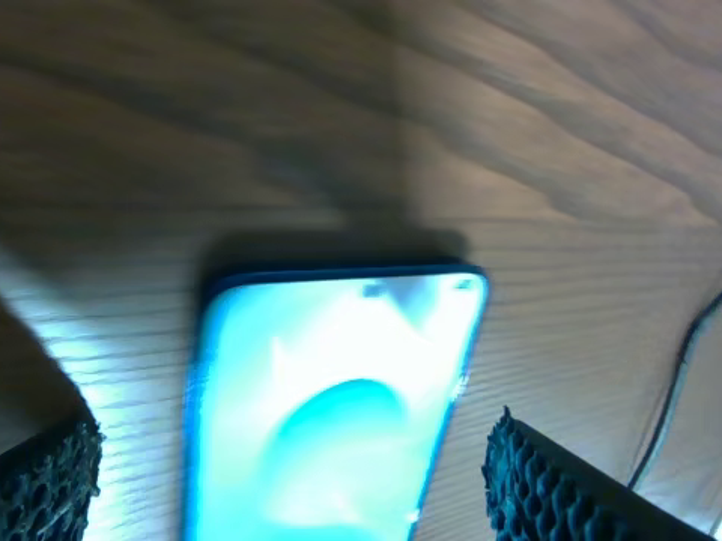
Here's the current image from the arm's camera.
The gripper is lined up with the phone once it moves 0.3 inches right and 0.1 inches up.
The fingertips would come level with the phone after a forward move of 0.7 inches.
